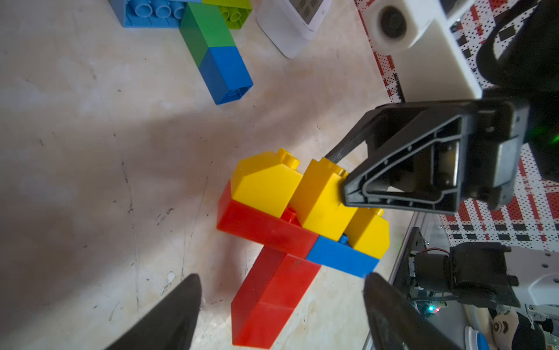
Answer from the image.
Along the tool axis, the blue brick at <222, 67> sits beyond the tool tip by 14 cm.
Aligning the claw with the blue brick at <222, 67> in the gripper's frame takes 6 cm to the left and 9 cm up.
